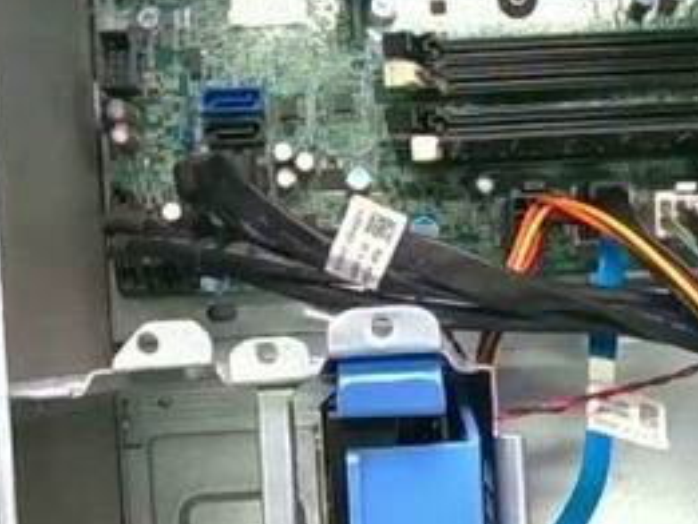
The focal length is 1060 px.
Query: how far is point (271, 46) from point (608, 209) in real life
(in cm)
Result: 10.8
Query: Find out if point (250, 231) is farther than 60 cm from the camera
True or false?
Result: false
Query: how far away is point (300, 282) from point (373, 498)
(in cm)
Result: 9.4
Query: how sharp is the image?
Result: It's fairly soft and blurry, so the small print on the labels can't be read.
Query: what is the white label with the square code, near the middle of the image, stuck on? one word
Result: Cable
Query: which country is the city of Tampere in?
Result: Finland
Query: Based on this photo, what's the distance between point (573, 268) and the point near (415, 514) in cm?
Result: 15.6
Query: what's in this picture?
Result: The inside of an open desktop computer, with a green motherboard, bundled cables and a blue plastic part in a metal frame.
